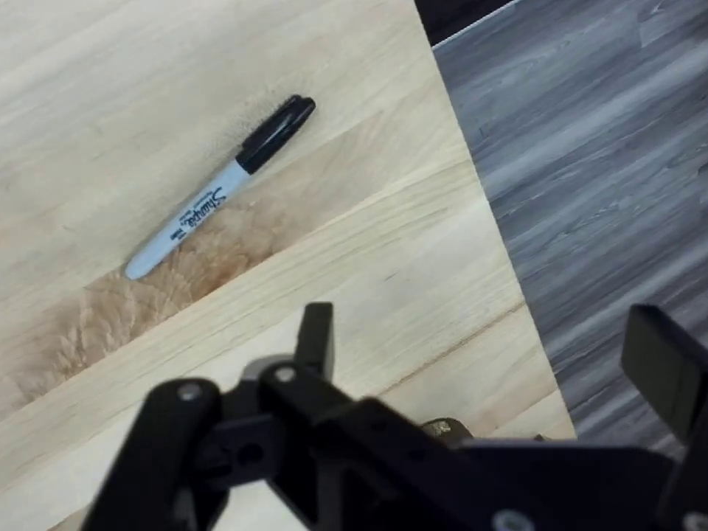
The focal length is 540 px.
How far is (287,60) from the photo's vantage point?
0.923 ft

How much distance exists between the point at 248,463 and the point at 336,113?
224mm

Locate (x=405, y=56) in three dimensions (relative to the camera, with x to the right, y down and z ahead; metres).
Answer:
(0.029, -0.116, 0.298)

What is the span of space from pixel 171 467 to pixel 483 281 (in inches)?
12.72

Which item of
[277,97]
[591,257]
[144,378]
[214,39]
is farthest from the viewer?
[591,257]

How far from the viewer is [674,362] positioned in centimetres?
13.0

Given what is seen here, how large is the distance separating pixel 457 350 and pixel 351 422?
1.080 ft

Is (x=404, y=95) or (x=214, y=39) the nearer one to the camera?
(x=214, y=39)

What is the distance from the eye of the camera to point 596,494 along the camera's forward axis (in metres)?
0.083

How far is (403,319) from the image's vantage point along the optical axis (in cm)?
38.0

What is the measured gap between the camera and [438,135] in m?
0.325

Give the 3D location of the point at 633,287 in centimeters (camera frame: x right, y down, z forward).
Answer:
(93.8, 7.6, 177.5)

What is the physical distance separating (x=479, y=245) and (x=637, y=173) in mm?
1426

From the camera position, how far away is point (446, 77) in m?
1.254

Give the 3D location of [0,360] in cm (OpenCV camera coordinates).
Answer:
(-19.4, 5.2, 30.8)

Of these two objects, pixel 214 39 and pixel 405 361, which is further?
pixel 405 361

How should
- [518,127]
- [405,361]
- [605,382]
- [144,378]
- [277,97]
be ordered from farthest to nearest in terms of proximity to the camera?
[605,382] > [518,127] > [405,361] > [144,378] > [277,97]

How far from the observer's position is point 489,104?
51.84 inches

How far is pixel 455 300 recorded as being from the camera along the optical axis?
0.386m

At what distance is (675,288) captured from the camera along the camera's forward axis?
1833 millimetres

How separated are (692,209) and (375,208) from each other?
5.684 feet

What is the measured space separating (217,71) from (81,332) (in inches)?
6.50
